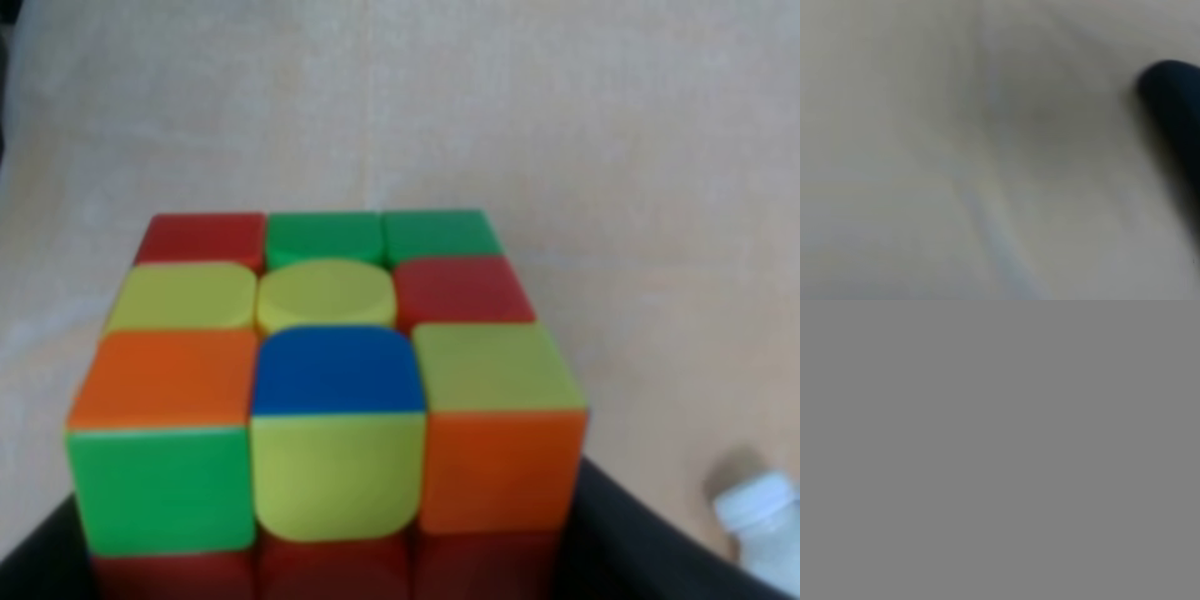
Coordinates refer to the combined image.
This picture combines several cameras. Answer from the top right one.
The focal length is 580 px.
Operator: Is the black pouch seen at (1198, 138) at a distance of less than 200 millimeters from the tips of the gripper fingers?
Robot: No.
